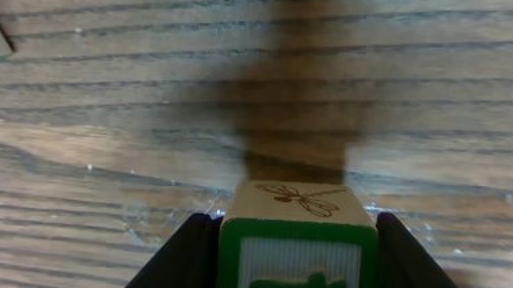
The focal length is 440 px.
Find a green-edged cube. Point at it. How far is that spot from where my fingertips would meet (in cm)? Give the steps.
Where the fingertips would meet: at (276, 240), depth ≈ 9.5 cm
Green-edged cube: at (299, 239), depth ≈ 7.5 cm
Forward = object depth - fingertip depth = 7.5 - 9.5 = -2.0 cm
Right of the fingertips ≈ 0.4 cm
Down from the fingertips ≈ -0.7 cm
Straight-line distance = sqrt(forward^2 + right^2 + down^2) = sqrt((-2.0)^2 + 0.4^2 + (-0.7)^2) = 2.2 cm
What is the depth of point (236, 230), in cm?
7.6
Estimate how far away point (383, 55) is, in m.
0.11
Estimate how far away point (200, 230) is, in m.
0.08
